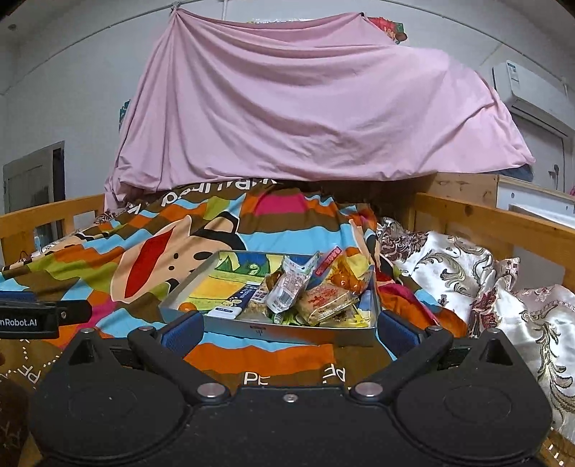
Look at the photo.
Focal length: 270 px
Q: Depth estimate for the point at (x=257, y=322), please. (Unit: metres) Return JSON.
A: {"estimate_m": 0.371}
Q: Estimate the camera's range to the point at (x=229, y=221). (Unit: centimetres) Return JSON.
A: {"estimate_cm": 70.9}
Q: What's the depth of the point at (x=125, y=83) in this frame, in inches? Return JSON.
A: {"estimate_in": 40.1}
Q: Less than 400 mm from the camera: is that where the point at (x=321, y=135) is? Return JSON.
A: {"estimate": false}
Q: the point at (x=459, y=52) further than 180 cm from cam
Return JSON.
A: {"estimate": false}
